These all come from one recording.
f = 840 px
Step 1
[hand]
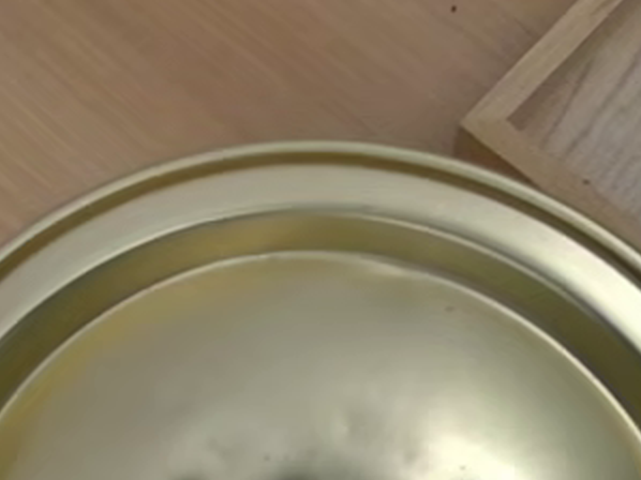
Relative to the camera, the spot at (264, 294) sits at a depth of 14.9 cm.
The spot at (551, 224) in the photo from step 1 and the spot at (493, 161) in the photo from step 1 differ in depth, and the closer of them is the spot at (551, 224) in the photo from step 1.
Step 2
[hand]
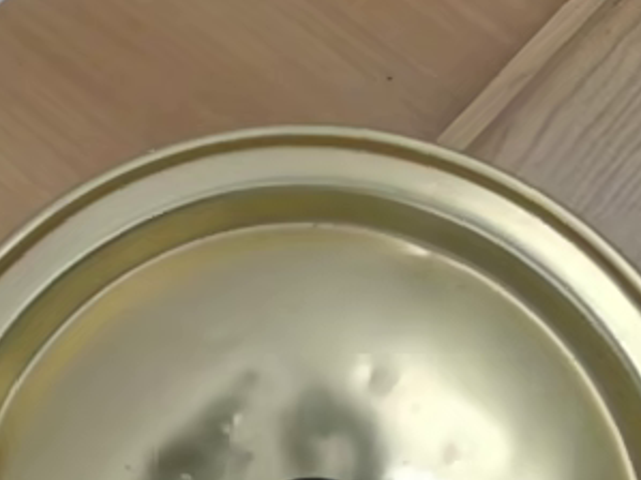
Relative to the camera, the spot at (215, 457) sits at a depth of 16.0 cm.
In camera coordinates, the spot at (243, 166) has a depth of 17.3 cm.
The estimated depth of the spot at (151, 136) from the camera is 26.7 cm.
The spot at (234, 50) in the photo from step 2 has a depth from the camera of 27.8 cm.
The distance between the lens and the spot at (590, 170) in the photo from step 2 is 25.4 cm.
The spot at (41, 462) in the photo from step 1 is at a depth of 14.2 cm.
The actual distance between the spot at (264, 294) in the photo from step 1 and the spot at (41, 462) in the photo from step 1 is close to 4.9 cm.
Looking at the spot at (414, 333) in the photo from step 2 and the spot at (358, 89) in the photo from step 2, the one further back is the spot at (358, 89) in the photo from step 2.
